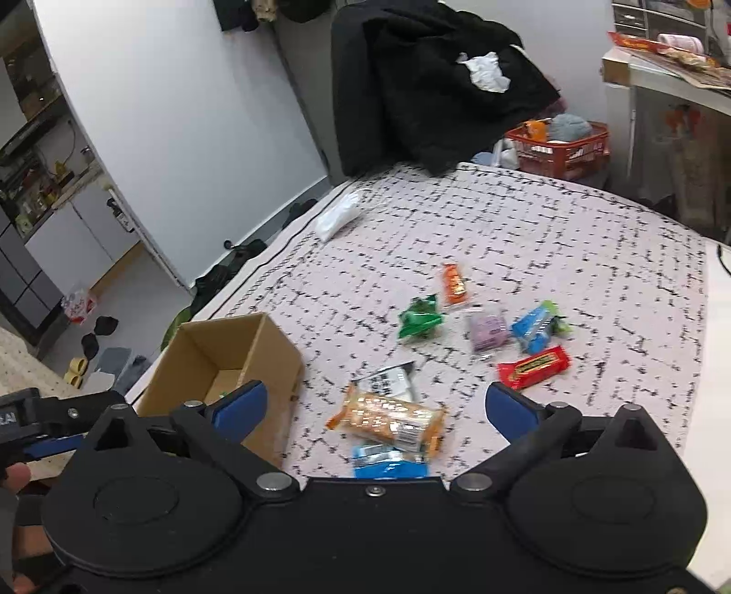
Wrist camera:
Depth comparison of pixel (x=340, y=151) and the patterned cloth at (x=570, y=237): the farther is pixel (x=340, y=151).
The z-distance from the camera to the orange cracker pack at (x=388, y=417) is 278 mm.
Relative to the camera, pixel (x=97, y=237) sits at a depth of 1829 mm.
